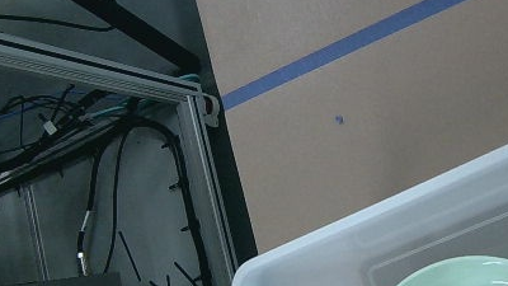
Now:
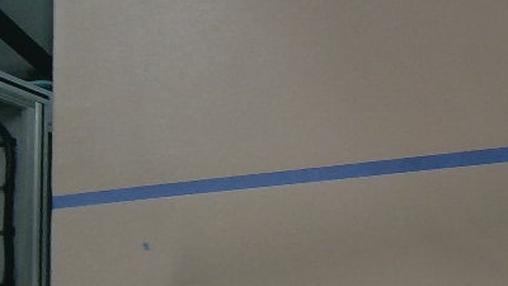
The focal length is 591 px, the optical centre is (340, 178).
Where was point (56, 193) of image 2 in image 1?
[227, 91]
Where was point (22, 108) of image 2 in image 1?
[176, 104]
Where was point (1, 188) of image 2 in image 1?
[177, 185]
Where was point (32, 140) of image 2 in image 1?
[192, 131]
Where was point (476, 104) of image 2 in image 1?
out of view
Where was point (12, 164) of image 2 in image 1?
[180, 160]
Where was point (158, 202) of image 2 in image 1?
[343, 62]
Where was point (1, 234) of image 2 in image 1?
[188, 229]
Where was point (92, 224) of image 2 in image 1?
[273, 113]
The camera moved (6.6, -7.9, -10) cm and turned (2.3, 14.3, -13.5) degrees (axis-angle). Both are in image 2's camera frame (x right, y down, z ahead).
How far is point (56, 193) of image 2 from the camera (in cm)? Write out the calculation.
Match in image 1: (227, 91)
Lens distortion: small
Without the rotation = (227, 91) rotated by (-2.3, -14.3, 13.5) degrees = (89, 65)
Disparity in y = 65 - 193 = -128 px
Pixels from centre = 65 - 178 = -113 px
Depth = (focal length * move down - pixels from centre * move ahead) / disparity = (591 * (-7.9) - (-113) * (-10)) / (-128) = (-4668.9 - 1130) / (-128) = -5798.9 / (-128) = 45.3 cm
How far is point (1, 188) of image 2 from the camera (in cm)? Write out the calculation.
Match in image 1: (177, 185)
Lens distortion: small
Without the rotation = (177, 185) rotated by (-2.3, -14.3, 13.5) degrees = (4, 150)
Disparity in y = 150 - 188 = -38 px
Pixels from centre = 150 - 178 = -28 px
Depth = (focal length * move down - pixels from centre * move ahead) / disparity = (591 * (-7.9) - (-28) * (-10)) / (-38) = (-4668.9 - 280) / (-38) = -4948.9 / (-38) = 130.2 cm
